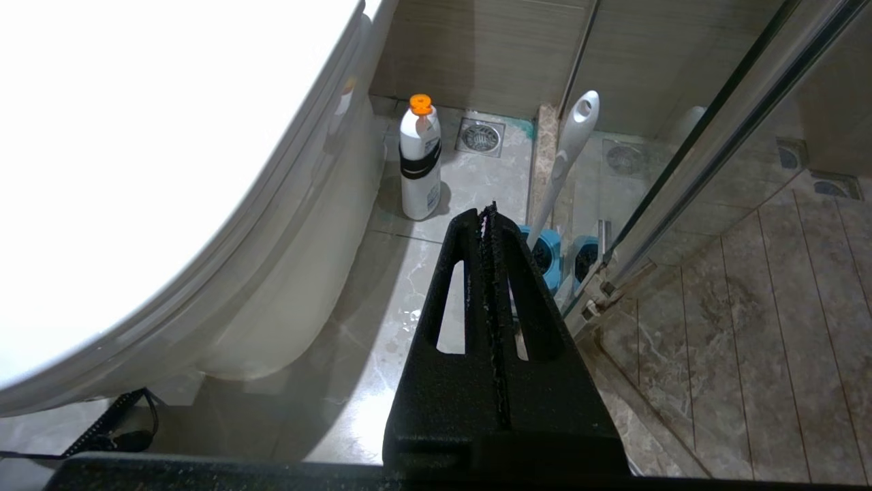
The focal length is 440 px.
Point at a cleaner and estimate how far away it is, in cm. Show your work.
Pixel: (419, 160)
Opposite edges: (399, 157), (440, 157)
Span in pixels = 440 - 399 = 41 px
Physical span ~ 6.8 cm
Depth = focal length * physical span / span in pixels = 440 * 6.8 / 41 = 73.0 cm
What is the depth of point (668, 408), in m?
0.666
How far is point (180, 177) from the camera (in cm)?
35.5
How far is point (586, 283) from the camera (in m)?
0.479
